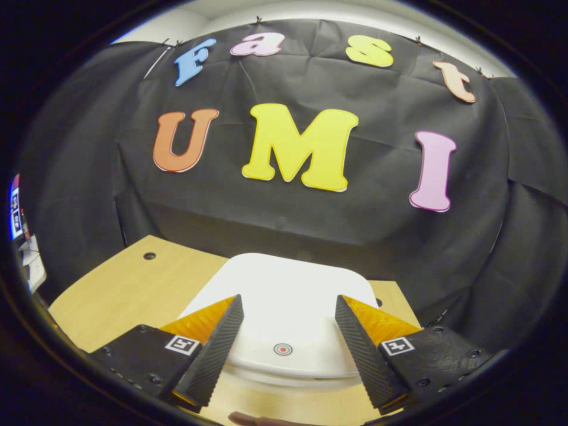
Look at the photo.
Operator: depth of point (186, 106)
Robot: Close to 580 mm.
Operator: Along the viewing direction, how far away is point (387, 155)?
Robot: It's 503 mm away.
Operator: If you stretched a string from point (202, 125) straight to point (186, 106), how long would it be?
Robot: The distance is about 158 mm.
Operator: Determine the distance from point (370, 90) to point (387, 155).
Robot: My estimate is 277 mm.
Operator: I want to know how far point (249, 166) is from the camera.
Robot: About 609 mm.
